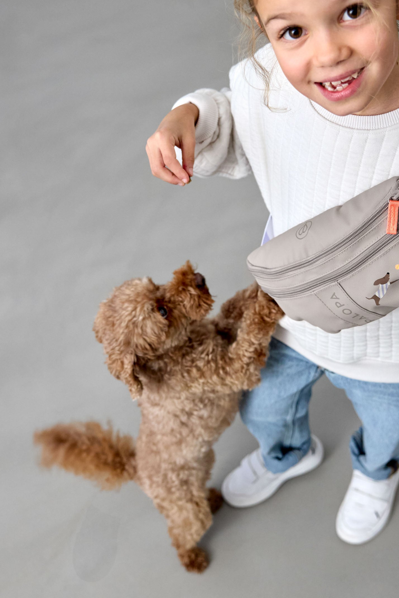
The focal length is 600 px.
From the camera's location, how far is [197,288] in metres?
1.11

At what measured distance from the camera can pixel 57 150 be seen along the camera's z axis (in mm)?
2272

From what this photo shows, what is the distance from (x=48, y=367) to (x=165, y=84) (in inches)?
48.3

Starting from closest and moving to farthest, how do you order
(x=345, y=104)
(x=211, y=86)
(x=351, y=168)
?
(x=345, y=104), (x=351, y=168), (x=211, y=86)

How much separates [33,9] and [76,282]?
163 centimetres

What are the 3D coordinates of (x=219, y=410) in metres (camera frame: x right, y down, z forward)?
(0.04, 0.23, 1.25)

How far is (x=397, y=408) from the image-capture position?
110 centimetres

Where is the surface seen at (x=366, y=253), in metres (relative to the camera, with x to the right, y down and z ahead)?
(0.21, -0.06, 0.76)

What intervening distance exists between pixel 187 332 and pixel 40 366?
31.0 inches

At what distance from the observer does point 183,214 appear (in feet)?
6.54

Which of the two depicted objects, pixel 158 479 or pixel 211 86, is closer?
pixel 158 479

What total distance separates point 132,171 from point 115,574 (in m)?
1.32

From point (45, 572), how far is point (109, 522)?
186 mm

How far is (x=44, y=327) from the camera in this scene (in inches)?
73.4

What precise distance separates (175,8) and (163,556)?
223 cm

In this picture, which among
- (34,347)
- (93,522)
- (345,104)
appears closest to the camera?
(345,104)

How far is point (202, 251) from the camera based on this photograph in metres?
1.90

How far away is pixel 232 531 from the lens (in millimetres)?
1475

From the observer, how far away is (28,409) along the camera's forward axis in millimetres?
1723

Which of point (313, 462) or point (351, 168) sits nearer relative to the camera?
point (351, 168)

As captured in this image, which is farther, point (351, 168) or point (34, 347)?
point (34, 347)

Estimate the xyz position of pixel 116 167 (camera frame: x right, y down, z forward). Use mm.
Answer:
(-299, -472, 2173)

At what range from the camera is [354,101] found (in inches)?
26.1
